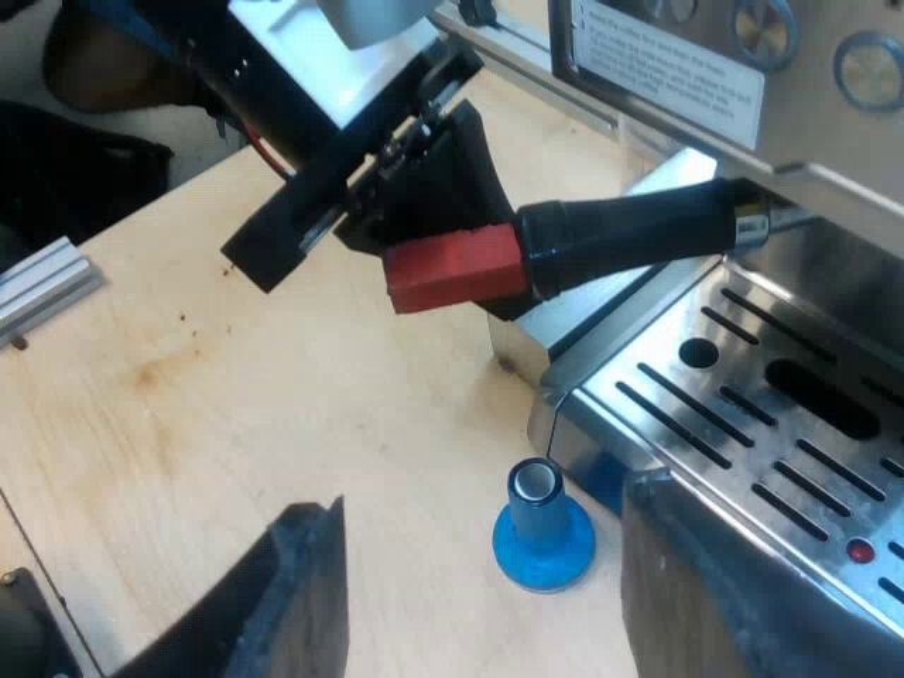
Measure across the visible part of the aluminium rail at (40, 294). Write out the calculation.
Actual size: about 4.4 cm
Edge pixels: (20, 263), (54, 315)
Apparent size = sqrt((54 - 20)^2 + (315 - 263)^2) = 62 px
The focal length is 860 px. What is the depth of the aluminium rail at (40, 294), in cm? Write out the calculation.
Distance from the camera = focal length * actual size / apparent size = 860 * 4.4 / 62 = 61.0 cm
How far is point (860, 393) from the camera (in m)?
0.399
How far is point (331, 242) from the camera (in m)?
0.587
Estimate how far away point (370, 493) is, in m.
0.466
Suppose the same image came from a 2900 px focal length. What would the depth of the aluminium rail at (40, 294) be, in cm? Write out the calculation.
Distance from the camera = focal length * actual size / apparent size = 2900 * 4.4 / 62 = 205.8 cm
